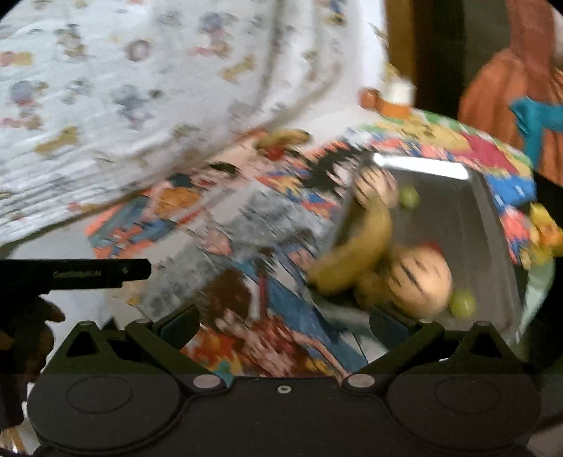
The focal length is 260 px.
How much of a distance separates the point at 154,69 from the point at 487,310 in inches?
19.42

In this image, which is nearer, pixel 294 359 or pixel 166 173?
pixel 294 359

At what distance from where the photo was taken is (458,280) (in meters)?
0.213

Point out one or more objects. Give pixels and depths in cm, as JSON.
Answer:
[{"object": "black bar", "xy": [76, 271], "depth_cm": 14.3}]

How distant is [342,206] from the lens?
303 millimetres

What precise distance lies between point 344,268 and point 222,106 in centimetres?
34.1

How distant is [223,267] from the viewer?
26.1cm

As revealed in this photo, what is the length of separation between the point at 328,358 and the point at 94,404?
0.579ft

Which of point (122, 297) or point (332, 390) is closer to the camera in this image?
point (332, 390)

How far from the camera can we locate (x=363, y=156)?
1.281 feet

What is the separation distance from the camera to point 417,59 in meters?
0.505

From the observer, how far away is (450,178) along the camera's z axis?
13.13 inches

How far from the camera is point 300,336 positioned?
0.202 m

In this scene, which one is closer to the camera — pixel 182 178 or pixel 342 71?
pixel 182 178

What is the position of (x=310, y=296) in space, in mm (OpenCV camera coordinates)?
(22, 44, 214)

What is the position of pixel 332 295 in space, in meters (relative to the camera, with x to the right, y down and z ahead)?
(0.040, 0.044, 0.214)

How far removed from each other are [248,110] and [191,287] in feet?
1.107

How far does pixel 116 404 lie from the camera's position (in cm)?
3.9
